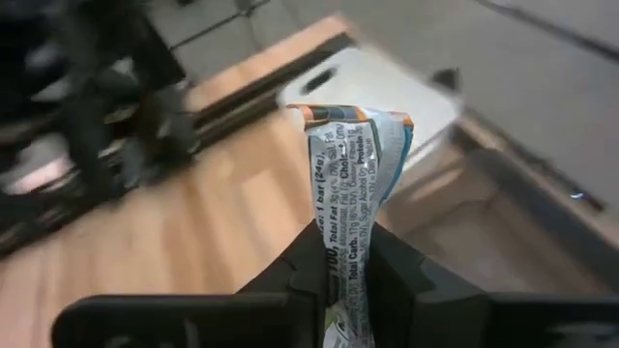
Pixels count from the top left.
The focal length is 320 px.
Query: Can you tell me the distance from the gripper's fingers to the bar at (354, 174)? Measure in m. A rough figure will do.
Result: 0.03
